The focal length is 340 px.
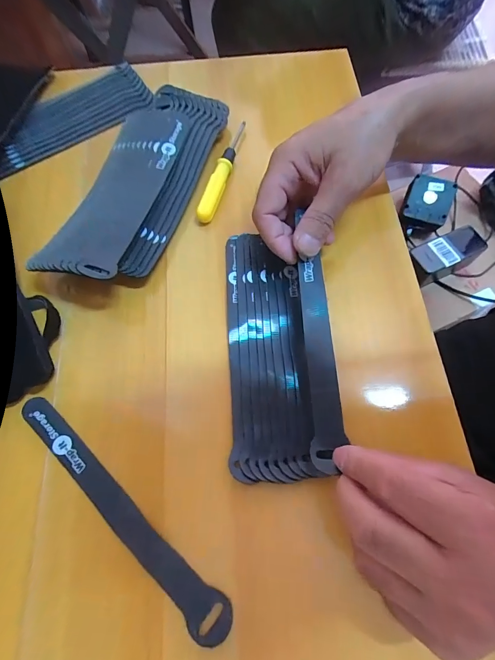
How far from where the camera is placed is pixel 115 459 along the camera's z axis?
0.241 meters

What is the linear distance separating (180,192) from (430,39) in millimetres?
595

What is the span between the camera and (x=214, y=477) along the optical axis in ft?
0.776

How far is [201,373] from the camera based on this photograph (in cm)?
26.2

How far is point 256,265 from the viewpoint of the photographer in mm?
291

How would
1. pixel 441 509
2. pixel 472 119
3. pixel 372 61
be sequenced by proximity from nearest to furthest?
pixel 441 509 < pixel 472 119 < pixel 372 61

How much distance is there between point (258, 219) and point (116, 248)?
0.115 meters

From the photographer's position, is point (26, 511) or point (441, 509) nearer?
point (441, 509)

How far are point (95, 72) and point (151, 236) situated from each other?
262 mm

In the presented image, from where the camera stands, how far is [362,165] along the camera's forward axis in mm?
237

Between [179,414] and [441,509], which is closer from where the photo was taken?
[441,509]

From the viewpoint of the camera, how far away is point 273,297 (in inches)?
10.91

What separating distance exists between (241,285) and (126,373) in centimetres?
11.7

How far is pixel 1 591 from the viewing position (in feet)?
0.739

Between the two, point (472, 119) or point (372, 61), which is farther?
point (372, 61)

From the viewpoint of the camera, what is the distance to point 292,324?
0.269m

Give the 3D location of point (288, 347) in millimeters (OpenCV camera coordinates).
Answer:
(32, 13, 264)

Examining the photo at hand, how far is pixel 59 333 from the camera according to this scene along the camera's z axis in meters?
0.276

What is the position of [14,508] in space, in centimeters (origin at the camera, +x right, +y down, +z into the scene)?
(-17.6, 13.4, 25.4)

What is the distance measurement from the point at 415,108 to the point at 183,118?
209 mm

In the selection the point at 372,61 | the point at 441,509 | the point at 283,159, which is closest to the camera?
the point at 441,509

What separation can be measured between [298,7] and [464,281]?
527 millimetres

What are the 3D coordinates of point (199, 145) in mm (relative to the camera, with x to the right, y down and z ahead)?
(-47, -180, 329)
